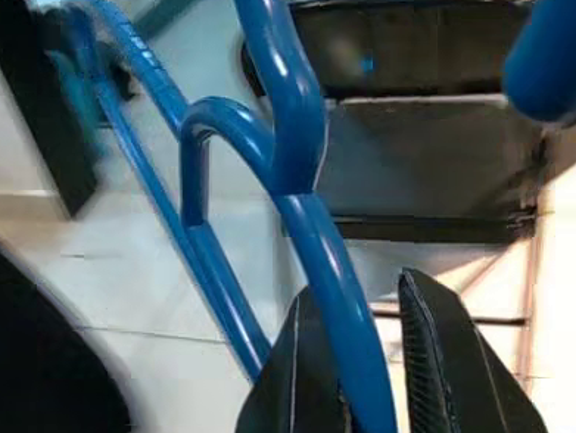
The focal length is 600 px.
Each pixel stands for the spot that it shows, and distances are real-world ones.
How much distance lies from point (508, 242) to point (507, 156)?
0.144m

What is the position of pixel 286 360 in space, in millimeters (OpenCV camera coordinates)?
(0, 19, 81)

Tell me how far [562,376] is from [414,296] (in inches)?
39.62

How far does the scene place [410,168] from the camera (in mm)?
881

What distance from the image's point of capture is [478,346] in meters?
0.084

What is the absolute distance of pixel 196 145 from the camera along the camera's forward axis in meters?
0.114

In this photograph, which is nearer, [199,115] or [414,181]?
[199,115]

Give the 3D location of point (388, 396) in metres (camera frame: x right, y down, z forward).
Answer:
(0.013, 0.023, 0.076)

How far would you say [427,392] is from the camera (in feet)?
0.251

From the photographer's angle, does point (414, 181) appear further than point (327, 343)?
Yes

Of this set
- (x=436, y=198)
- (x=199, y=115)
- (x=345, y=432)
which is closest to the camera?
(x=345, y=432)

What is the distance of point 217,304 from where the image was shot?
0.418 feet

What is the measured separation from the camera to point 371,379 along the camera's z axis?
7.4 cm

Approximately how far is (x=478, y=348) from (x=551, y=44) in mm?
42

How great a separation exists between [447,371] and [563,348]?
1061mm

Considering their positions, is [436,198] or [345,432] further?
[436,198]

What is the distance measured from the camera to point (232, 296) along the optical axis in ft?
0.415

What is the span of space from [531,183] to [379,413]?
80.8cm

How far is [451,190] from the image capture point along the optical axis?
2.734 ft

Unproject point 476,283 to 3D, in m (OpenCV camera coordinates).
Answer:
(0.363, 0.129, 1.123)

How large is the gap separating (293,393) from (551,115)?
46 millimetres

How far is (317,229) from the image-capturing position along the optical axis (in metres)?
0.080

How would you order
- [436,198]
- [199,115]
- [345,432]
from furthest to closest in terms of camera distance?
[436,198]
[199,115]
[345,432]
